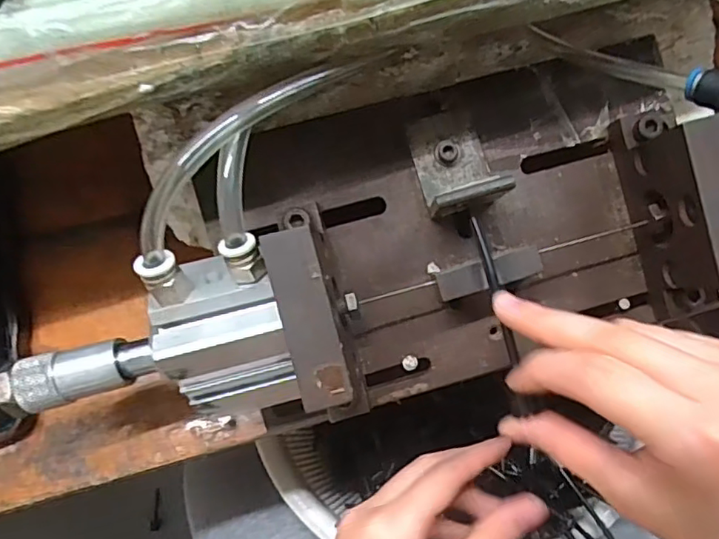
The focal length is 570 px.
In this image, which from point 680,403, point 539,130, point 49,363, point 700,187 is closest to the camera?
point 680,403

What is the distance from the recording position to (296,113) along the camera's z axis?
314mm

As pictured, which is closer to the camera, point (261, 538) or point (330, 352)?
point (330, 352)

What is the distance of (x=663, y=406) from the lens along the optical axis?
17.0cm

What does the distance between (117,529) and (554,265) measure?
977mm

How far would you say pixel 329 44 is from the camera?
0.734 feet

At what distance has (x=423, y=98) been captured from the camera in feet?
0.97

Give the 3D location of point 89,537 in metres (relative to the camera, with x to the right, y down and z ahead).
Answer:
(-0.439, 0.447, 1.014)

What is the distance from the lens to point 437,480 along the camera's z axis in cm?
26.2

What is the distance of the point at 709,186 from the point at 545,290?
0.10m

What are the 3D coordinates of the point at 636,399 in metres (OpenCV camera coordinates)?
(0.091, 0.043, 0.175)

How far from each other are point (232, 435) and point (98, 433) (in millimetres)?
72

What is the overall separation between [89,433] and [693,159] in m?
0.33

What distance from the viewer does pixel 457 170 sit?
0.29 meters

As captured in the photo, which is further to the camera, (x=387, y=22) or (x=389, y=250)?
(x=389, y=250)

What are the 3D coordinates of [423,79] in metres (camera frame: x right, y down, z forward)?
(0.036, -0.102, 0.311)

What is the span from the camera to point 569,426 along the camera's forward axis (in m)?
0.22

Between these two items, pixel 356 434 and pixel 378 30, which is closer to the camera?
pixel 378 30

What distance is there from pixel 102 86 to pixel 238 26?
2.09 inches

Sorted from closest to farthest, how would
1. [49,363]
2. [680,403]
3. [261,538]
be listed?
[680,403] < [49,363] < [261,538]

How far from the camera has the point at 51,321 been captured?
347mm

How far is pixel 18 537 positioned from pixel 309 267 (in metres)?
1.07

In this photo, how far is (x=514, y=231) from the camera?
11.40 inches
